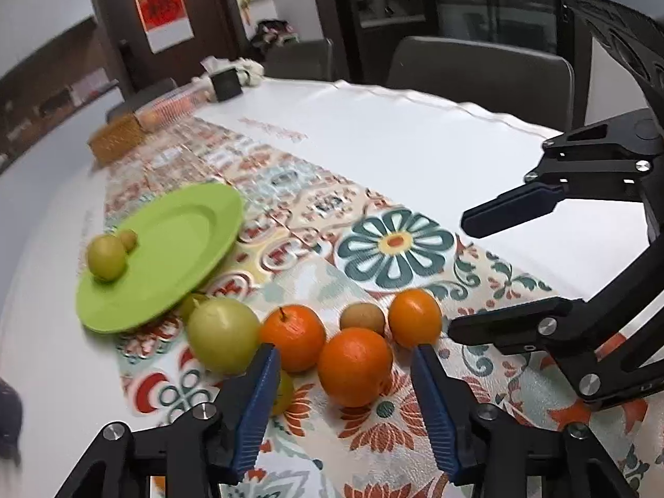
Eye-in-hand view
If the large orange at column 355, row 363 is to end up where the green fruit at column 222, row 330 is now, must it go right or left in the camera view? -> left
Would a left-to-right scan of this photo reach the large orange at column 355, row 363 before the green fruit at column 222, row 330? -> no
